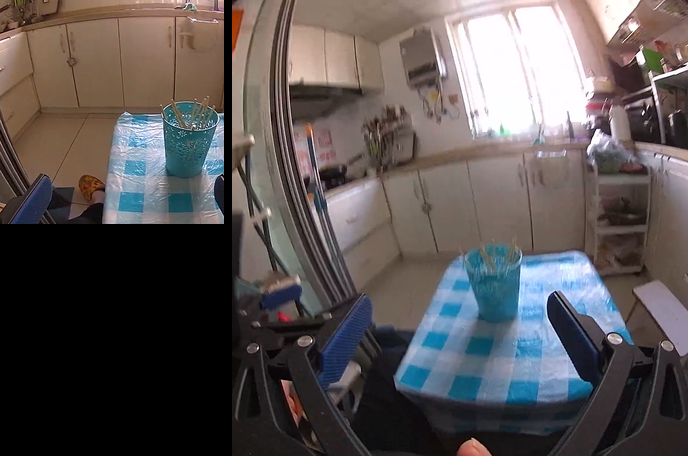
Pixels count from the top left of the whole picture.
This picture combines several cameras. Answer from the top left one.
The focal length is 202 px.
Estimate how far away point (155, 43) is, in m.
1.243
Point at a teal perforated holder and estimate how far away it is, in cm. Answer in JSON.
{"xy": [187, 139], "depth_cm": 41.2}
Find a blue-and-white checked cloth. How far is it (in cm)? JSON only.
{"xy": [166, 217], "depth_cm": 38.8}
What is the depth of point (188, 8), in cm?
113.1
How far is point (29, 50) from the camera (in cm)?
133.6
